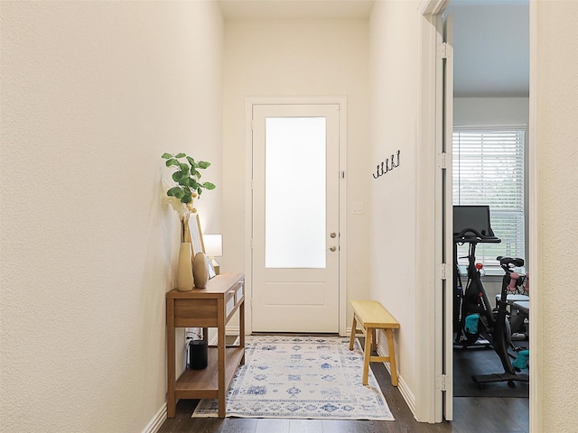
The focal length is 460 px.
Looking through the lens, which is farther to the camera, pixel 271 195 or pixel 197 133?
pixel 271 195

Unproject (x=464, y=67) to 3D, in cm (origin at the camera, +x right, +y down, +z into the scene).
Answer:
(189, -161, 493)

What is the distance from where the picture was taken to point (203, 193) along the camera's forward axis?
3.79 m

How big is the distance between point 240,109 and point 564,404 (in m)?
4.09

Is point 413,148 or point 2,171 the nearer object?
point 2,171

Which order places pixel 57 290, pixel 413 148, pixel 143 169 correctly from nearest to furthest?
pixel 57 290 < pixel 143 169 < pixel 413 148

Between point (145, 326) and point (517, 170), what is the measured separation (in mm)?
4762

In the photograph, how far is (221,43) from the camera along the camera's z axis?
15.2 ft

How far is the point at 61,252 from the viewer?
1531 millimetres

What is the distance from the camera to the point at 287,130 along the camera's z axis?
4770mm

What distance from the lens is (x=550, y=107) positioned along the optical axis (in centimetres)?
131

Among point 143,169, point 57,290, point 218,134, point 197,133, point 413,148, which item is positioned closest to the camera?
point 57,290

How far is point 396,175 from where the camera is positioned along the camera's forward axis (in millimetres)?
3328

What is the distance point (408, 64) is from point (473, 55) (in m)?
2.16

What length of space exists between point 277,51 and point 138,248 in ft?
10.5

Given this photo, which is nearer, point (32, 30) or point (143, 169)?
point (32, 30)

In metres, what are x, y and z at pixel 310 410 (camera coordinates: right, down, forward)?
(0.13, 1.19, 2.80)

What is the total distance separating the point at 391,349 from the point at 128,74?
247 cm

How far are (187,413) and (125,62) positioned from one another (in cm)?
199

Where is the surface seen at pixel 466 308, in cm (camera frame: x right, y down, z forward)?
(153, 80, 394)

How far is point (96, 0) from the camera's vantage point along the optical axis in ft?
5.86

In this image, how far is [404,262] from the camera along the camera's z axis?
309cm

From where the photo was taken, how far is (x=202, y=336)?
3.64m
